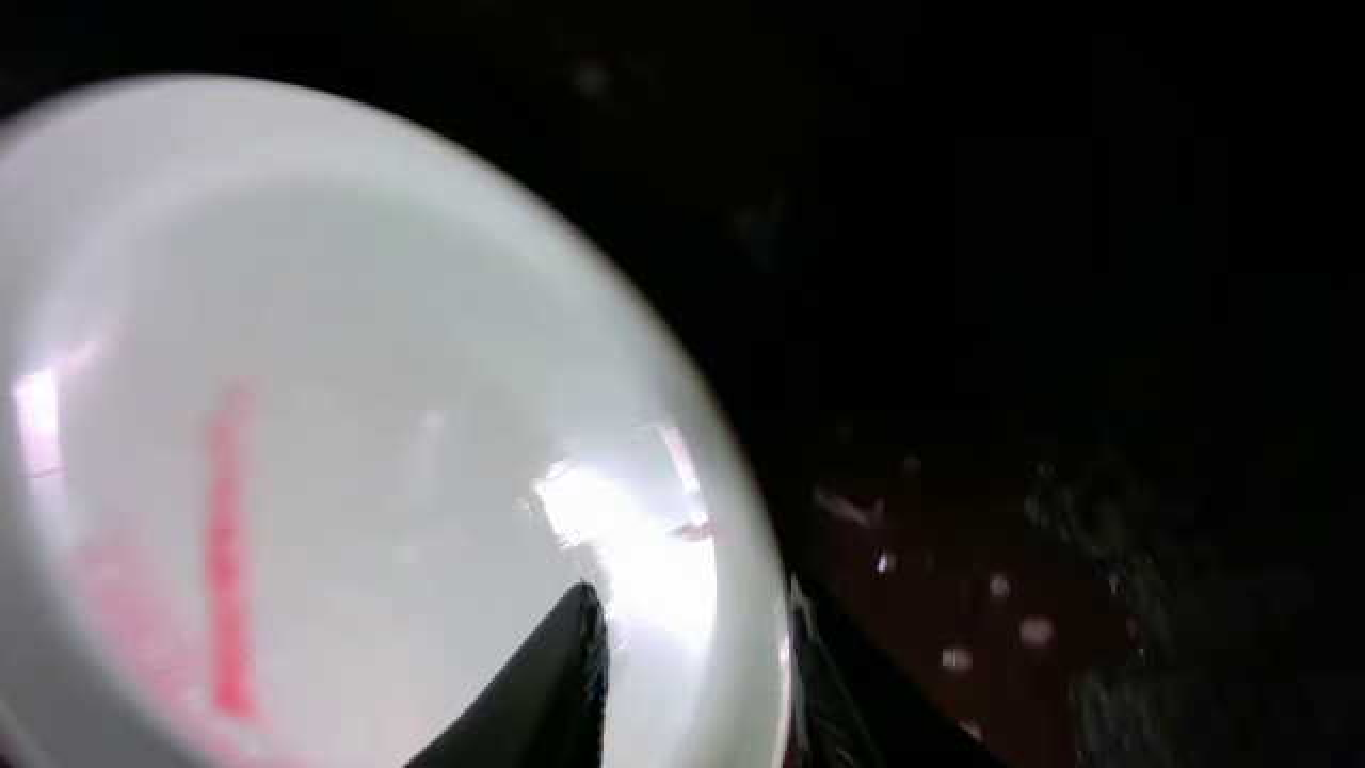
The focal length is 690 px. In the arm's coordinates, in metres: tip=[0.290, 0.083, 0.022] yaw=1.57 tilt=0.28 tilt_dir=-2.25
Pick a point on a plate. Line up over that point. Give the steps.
Plate: at (320, 427)
Where the gripper would land: (713, 534)
Gap right in the picture ≈ -0.080 m
Gap up in the picture ≈ 0.014 m
Picture right, in the arm's axes = (cos(yaw), sin(yaw)) = (cos(1.57), sin(1.57)) = (0.001, 1.000)
Picture up, in the arm's axes = (-sin(yaw), cos(yaw)) = (-1.000, 0.001)
Move = gap right × picture right + gap up × picture up = -0.080 × (0.001, 1.000) + 0.014 × (-1.000, 0.001) = (-0.014, -0.080) m
New position = tip + move = (0.290, 0.083) + (-0.014, -0.080) = (0.276, 0.003) m
Distance to move = √((-0.014)² + (-0.080)²) = 0.081 m
Lined up before moving (within 0.02 m)? 0.081 ≥ 0.02, so no
